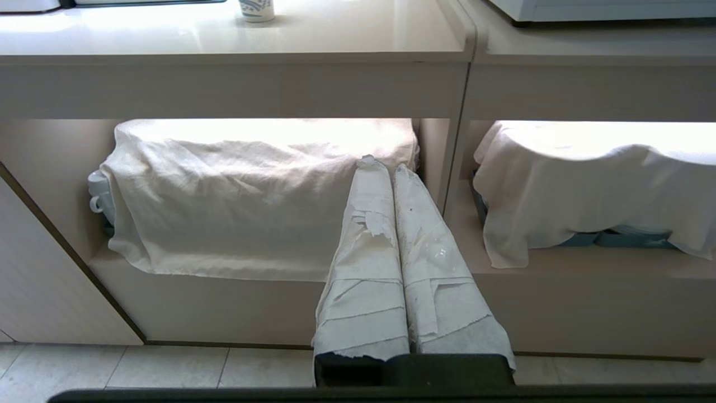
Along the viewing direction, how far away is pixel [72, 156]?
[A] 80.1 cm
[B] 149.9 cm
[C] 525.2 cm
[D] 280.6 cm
A

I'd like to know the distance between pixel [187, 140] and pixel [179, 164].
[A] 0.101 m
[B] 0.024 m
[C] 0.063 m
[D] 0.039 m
C

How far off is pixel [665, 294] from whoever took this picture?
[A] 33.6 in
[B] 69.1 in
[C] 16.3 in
A

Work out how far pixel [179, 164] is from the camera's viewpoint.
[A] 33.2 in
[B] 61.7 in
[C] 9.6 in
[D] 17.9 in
A

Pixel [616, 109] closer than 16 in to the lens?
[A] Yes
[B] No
B

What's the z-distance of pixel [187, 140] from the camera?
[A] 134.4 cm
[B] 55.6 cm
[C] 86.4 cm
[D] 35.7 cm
C

